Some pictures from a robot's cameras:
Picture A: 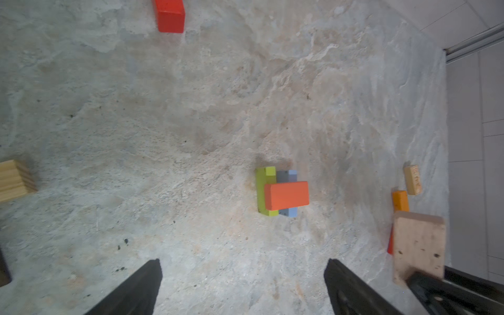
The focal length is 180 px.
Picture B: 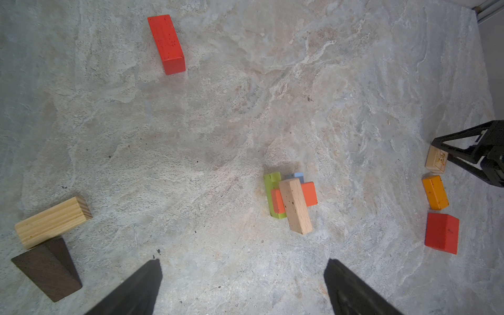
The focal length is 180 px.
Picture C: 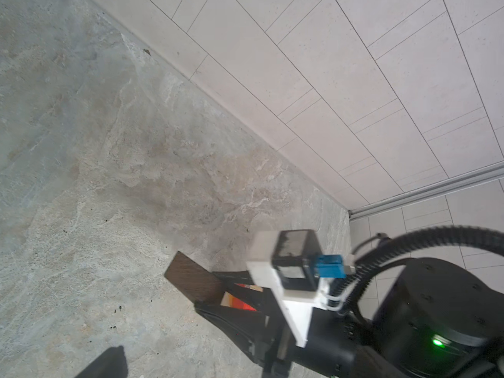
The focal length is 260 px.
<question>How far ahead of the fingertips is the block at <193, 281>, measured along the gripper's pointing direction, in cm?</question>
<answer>In the gripper's forward direction, the gap from the tips to the block at <193, 281> measures 14.4 centimeters.</answer>
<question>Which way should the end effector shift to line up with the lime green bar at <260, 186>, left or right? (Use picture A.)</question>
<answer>To line up with the lime green bar at <260, 186>, the gripper must shift right.</answer>
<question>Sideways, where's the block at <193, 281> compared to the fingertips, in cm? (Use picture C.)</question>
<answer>The lateral move that lines the hand up with the block at <193, 281> is 4.4 centimeters left.</answer>
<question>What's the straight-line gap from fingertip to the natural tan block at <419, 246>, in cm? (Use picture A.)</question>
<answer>Straight-line range from the fingertips to the natural tan block at <419, 246>: 14.7 centimeters.</answer>
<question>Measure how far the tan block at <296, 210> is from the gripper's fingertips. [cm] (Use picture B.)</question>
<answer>The gap from the gripper tips to the tan block at <296, 210> is around 12.3 centimeters.</answer>
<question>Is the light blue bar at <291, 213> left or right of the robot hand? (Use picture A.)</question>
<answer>With respect to the fingers, the light blue bar at <291, 213> is located on the right.</answer>
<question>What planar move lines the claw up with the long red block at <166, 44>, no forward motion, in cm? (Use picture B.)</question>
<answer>For the TCP to aim directly at the long red block at <166, 44>, the required in-plane correction is 9.9 centimeters left and 12.0 centimeters up.</answer>
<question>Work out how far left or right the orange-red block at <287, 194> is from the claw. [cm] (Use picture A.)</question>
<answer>The lateral move that lines the hand up with the orange-red block at <287, 194> is 5.6 centimeters right.</answer>
